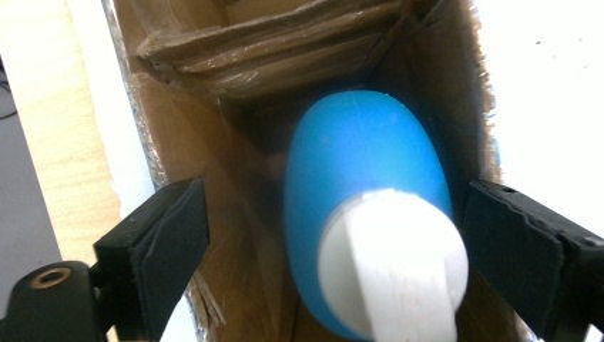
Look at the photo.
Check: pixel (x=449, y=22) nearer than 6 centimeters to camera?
No.

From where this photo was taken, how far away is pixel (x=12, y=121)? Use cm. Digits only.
95.2

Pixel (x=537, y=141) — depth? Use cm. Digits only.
24.8

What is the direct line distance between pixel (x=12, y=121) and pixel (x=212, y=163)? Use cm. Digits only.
119.4

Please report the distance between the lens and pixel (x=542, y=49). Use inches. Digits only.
9.6

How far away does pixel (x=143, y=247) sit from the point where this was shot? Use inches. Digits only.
2.5

